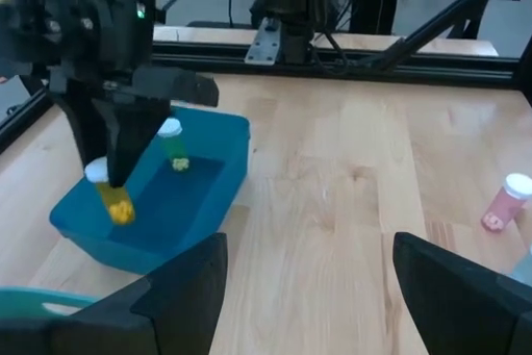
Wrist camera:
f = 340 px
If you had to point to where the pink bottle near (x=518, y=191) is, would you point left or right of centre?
right
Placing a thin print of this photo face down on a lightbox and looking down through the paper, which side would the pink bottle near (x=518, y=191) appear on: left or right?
left
